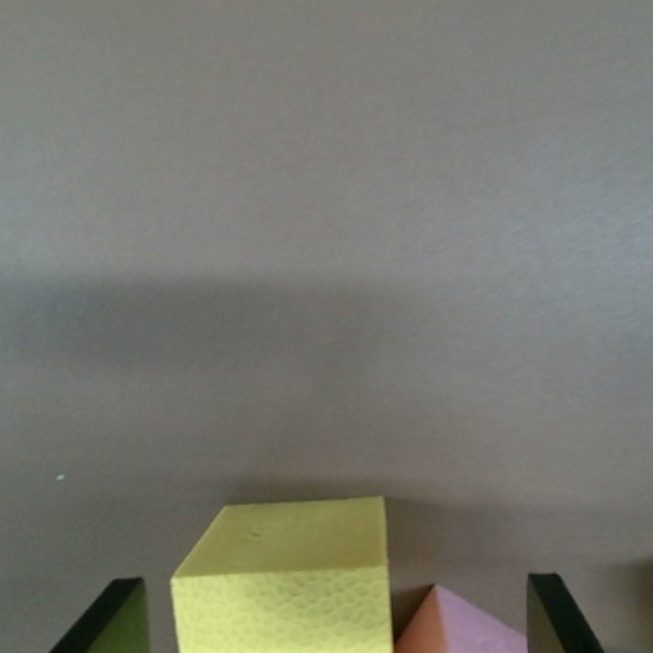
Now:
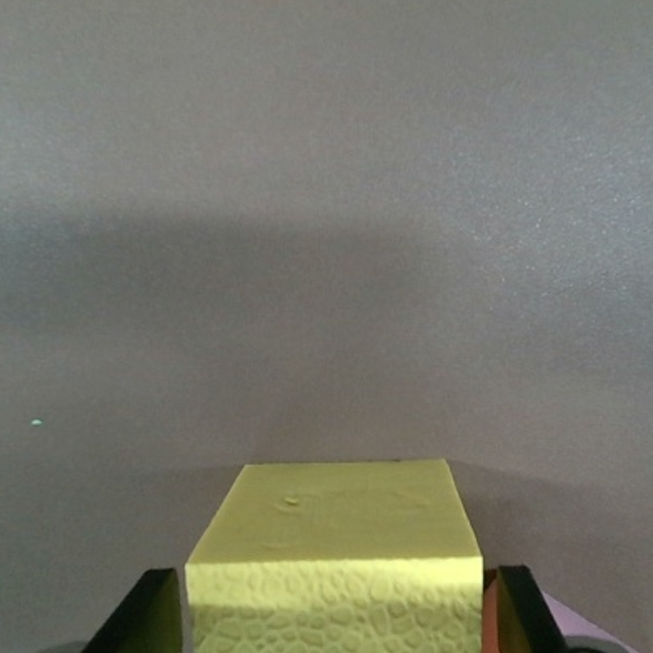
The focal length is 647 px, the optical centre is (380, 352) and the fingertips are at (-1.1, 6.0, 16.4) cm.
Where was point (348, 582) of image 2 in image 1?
[290, 589]
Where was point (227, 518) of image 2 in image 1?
[206, 545]
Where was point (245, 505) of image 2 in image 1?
[221, 535]
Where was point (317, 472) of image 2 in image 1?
[280, 509]
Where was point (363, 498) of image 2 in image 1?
[313, 529]
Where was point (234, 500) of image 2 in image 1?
[213, 532]
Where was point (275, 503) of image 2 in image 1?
[243, 534]
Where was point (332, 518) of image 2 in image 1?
[284, 544]
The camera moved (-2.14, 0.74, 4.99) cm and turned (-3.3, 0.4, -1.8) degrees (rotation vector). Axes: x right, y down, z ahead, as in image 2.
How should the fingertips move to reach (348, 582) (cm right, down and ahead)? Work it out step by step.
Match in image 1: (290, 589)
Lens distortion: small
Without the rotation = (290, 589) rotated by (3.3, -0.4, 1.8) degrees = (280, 545)
Parallax in x = 280 - 348 = -68 px
Pixels from centre = 280 - 380 = -100 px
Depth = (focal length * move right - pixels from centre * move ahead) / parallax = (647 * (-2.14) - (-100) * 4.99) / (-68) = (-1384.58 - (-499)) / (-68) = -885.58 / (-68) = 13.0 cm
Right of the camera = (x - centre x) * depth / focal length = (348 - 380) * 13.0 / 647 = -0.6 cm
Down from the camera = (y - centre y) * depth / focal length = (582 - 352) * 13.0 / 647 = 4.6 cm
Offset = (right, down, depth) - fingertips = (-0.6, 4.6, 13.0) - (-1.1, 6.0, 16.4) = (0.5, -1.4, -3.4) cm
If I closed now, would that point be between the fingertips? maybe
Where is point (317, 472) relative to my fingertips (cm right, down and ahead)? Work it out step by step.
Match in image 1: (280, 509)
Lens distortion: small
Without the rotation = (280, 509) rotated by (3.3, -0.4, 1.8) degrees = (272, 467)
Parallax in x = 272 - 317 = -45 px
Pixels from centre = 272 - 380 = -108 px
Depth = (focal length * move right - pixels from centre * move ahead) / parallax = (647 * (-2.14) - (-108) * 4.99) / (-45) = (-1384.58 - (-538.92)) / (-45) = -845.66 / (-45) = 18.8 cm
Right of the camera = (x - centre x) * depth / focal length = (317 - 380) * 18.8 / 647 = -1.8 cm
Down from the camera = (y - centre y) * depth / focal length = (472 - 352) * 18.8 / 647 = 3.5 cm
Offset = (right, down, depth) - fingertips = (-1.8, 3.5, 18.8) - (-1.1, 6.0, 16.4) = (-0.7, -2.5, 2.4) cm
If I closed now, would that point be between the fingertips? no
